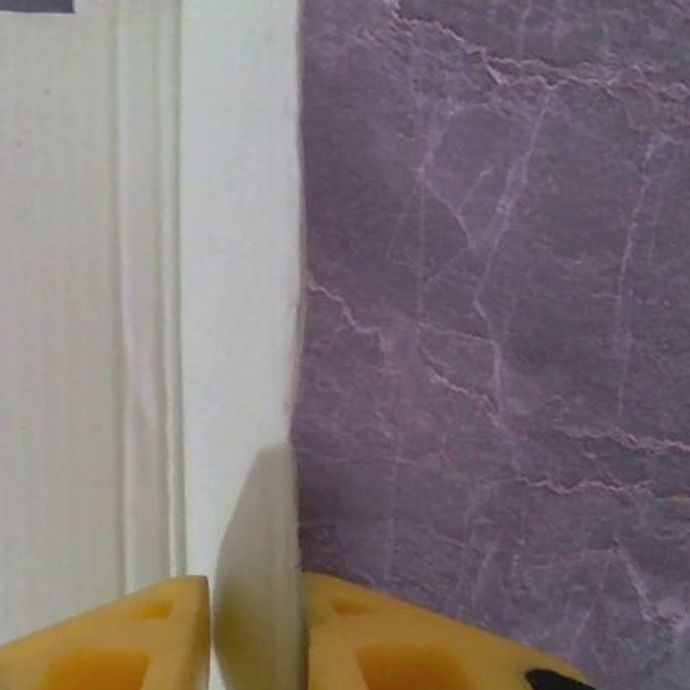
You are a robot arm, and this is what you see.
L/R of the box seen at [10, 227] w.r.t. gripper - left
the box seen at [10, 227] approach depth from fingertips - 1.3 in
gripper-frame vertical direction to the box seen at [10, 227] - up
